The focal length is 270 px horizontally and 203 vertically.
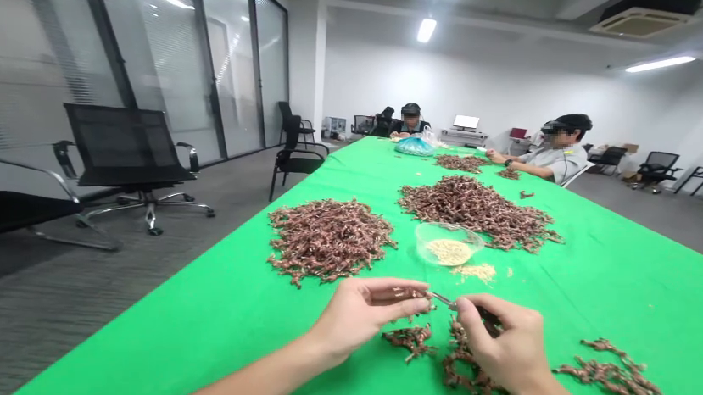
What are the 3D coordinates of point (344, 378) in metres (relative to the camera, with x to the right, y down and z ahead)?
(-0.008, 0.256, 0.269)

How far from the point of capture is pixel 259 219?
0.656 m

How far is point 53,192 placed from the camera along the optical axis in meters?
1.418

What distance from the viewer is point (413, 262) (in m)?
0.500

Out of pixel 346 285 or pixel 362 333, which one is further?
pixel 346 285

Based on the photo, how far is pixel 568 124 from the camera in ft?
5.577

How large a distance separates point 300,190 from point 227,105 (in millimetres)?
6672

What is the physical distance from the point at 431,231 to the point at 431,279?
7.89 inches

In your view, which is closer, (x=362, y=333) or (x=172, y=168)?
(x=362, y=333)

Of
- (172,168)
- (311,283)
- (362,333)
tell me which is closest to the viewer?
(362,333)

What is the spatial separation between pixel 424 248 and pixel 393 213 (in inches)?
8.98

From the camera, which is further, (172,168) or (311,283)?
(172,168)

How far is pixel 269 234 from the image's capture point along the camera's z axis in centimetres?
57.1

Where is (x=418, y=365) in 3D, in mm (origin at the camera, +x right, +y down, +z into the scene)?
(77, 260, 285)

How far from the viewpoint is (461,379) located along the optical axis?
0.260m

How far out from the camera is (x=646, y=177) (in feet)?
18.954

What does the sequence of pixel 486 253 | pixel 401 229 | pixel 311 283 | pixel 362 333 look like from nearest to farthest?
pixel 362 333
pixel 311 283
pixel 486 253
pixel 401 229

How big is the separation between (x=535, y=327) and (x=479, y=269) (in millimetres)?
288

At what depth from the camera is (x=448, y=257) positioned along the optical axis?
0.509m

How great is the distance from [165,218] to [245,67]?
6293 mm

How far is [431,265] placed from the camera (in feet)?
1.613

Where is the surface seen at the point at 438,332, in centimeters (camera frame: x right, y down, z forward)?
(11.6, 24.1, 33.0)

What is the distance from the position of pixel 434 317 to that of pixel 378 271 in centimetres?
14.2
